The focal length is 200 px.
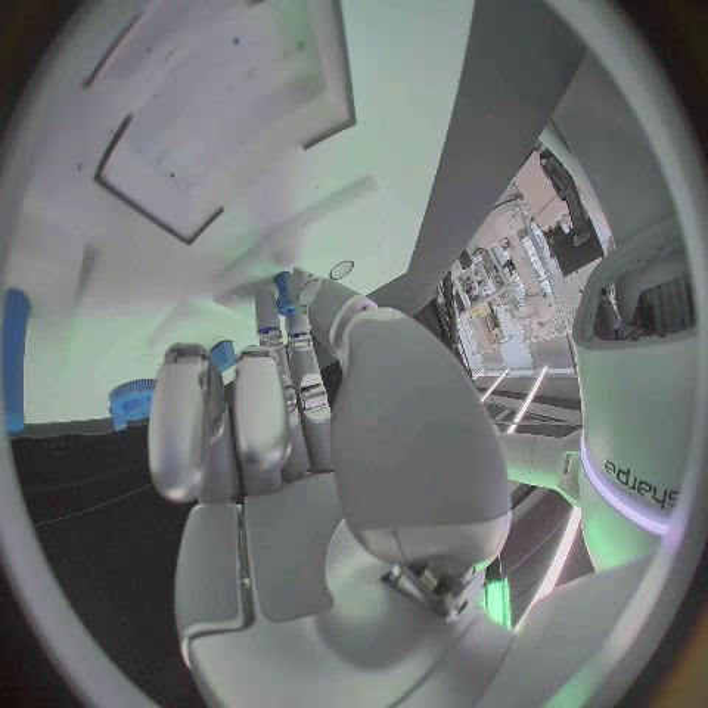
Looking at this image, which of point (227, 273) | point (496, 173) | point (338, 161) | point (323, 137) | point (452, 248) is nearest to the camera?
point (323, 137)

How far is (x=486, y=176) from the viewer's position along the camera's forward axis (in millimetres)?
132

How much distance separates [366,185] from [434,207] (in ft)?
0.29

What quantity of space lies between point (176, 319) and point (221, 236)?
0.06 metres

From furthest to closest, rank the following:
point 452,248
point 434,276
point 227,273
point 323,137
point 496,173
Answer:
1. point 434,276
2. point 452,248
3. point 496,173
4. point 227,273
5. point 323,137

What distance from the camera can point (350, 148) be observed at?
7.2 centimetres

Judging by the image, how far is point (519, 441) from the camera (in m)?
0.32

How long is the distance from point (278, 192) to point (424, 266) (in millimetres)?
250

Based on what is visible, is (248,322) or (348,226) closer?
(348,226)

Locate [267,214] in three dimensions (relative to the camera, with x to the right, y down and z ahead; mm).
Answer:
(-38, -53, 82)

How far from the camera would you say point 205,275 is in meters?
0.09

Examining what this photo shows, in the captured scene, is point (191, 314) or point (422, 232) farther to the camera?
point (422, 232)

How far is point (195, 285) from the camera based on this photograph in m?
0.09

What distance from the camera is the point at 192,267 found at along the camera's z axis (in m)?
0.08

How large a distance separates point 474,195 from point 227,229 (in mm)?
220

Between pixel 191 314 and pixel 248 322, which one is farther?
pixel 248 322

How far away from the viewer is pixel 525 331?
7.950ft

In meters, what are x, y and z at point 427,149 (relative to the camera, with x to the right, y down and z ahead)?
(0.047, -0.097, 0.089)

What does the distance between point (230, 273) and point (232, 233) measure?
0.085 ft

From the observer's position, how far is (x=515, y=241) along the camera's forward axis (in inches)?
75.82

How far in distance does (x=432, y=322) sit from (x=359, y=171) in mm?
697

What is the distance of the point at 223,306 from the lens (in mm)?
121

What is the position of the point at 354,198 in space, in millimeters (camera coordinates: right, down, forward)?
(4, -72, 101)
